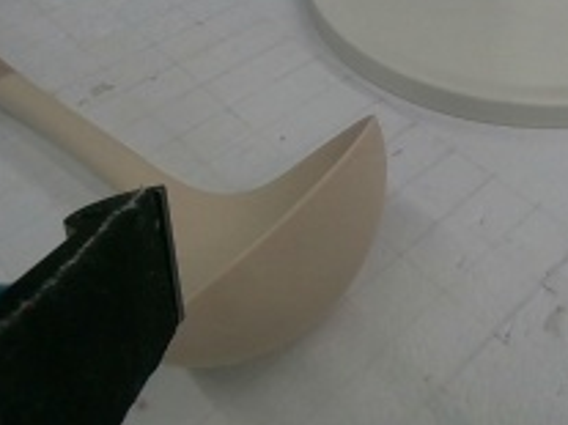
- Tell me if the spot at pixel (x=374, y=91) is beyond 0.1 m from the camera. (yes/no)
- Yes.
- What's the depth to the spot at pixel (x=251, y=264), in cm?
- The camera is 12.7 cm from the spot at pixel (x=251, y=264).
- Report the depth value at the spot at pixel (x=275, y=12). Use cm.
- I'd say 27.9 cm.
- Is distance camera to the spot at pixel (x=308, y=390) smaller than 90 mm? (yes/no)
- No.
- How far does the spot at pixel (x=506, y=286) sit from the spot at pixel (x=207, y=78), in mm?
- Approximately 150 mm.
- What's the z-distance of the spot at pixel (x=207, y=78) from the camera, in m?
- Roughly 0.255 m from the viewpoint.
